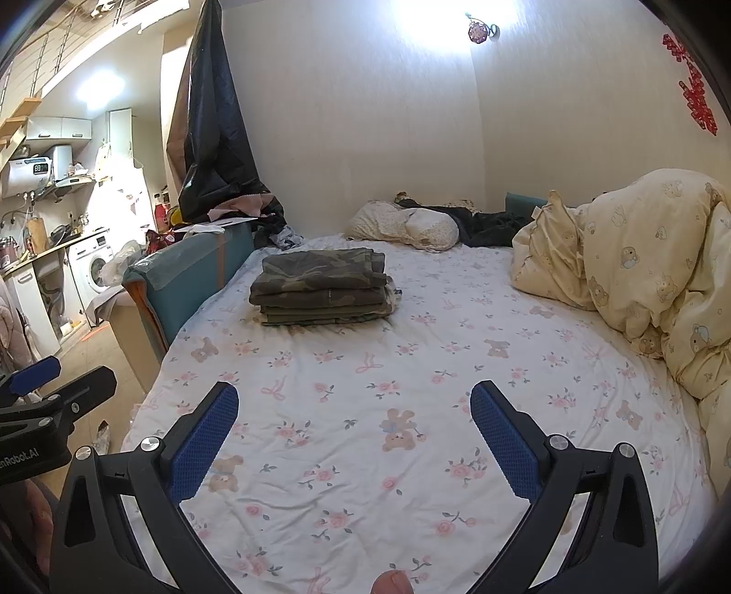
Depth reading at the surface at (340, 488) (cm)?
27.6 cm
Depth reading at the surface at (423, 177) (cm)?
158.5 cm
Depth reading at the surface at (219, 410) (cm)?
9.3 cm
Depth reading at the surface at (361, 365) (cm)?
49.4 cm
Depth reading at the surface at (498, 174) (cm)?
145.5 cm
